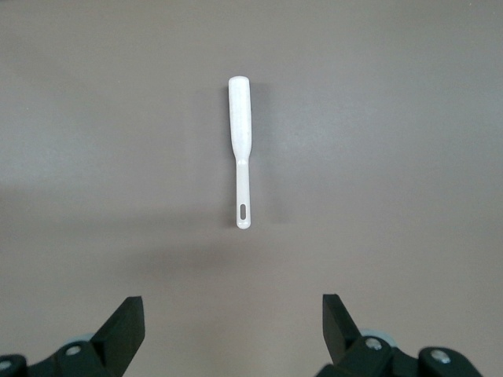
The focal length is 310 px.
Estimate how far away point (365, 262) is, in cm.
62.6
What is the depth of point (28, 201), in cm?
61.6
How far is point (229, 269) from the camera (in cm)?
62.8
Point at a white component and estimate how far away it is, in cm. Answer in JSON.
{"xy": [240, 106], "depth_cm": 55.1}
